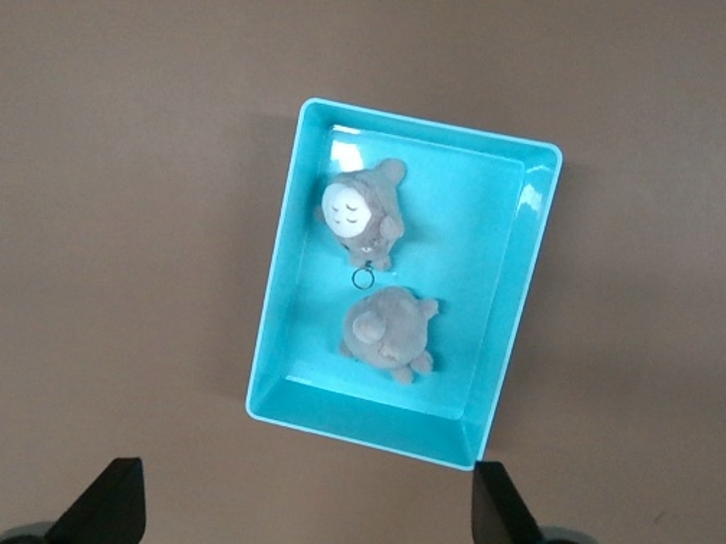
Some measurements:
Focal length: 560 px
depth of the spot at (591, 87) 59.2 cm
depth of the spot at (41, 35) 62.8 cm
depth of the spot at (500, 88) 59.9 cm
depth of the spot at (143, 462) 69.1 cm
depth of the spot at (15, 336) 68.1 cm
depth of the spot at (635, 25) 58.1 cm
